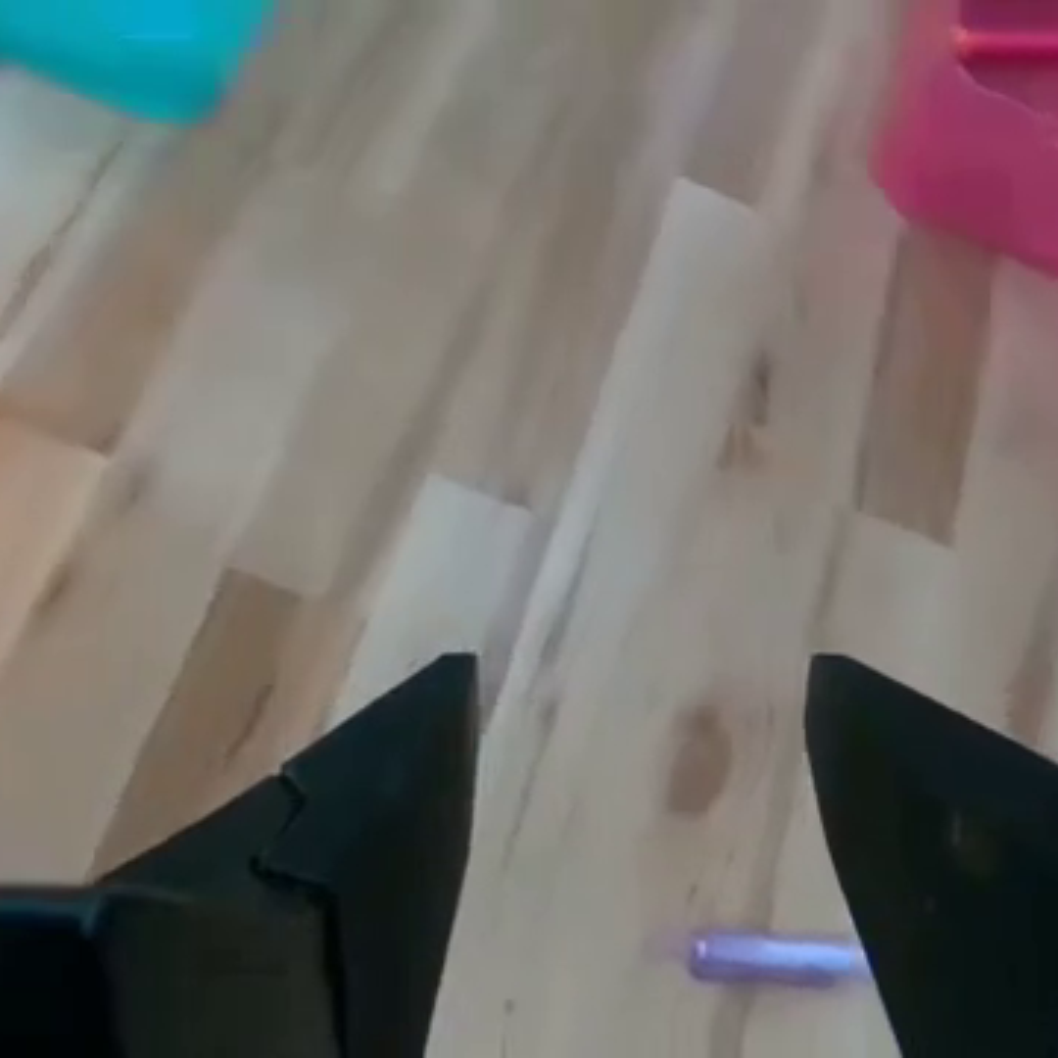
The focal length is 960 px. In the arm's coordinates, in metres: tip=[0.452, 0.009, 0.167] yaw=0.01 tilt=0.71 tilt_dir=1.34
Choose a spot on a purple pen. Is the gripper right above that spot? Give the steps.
Purple pen: pixel (733, 956)
Going straight down, the gripper lands at: (492, 805)
Error right in the image ≈ 0.071 m
Error up in the image ≈ -0.042 m
Image right, in the arm's axes = (cos(yaw), sin(yaw)) = (cos(0.01), sin(0.01)) = (1.000, 0.010)
Image up, in the arm's axes = (-sin(yaw), cos(yaw)) = (-0.010, 1.000)
Move = error right × image right + error up × image up = 0.071 × (1.000, 0.010) + (-0.042) × (-0.010, 1.000) = (0.071, -0.041) m
Target = tip + move = (0.452, 0.009) + (0.071, -0.041) = (0.523, -0.032) m
Distance to move = √(0.071² + (-0.041)²) = 0.082 m
Lined up (within 0.02 m)? 0.082 ≥ 0.02, so no
